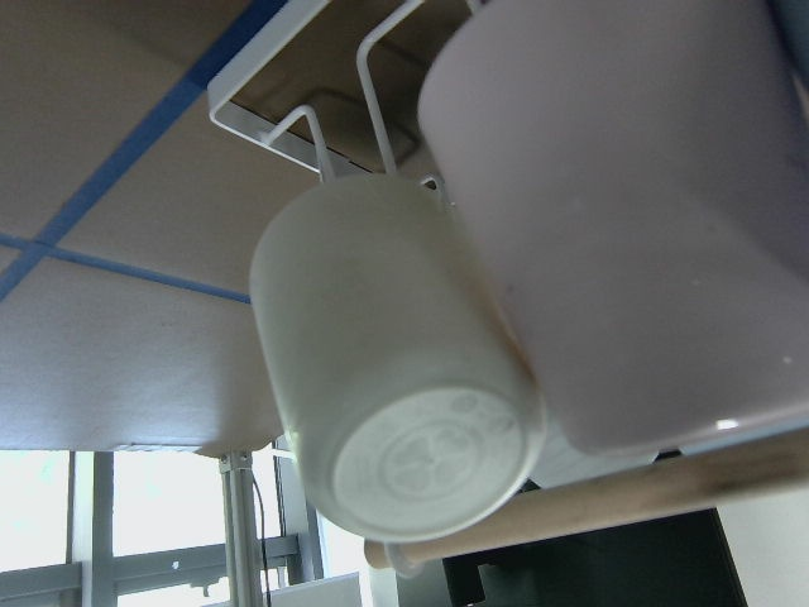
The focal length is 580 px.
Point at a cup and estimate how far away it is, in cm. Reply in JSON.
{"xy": [406, 386], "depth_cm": 11.4}
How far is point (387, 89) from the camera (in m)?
0.23
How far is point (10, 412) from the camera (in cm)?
49.8
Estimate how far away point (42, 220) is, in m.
0.27
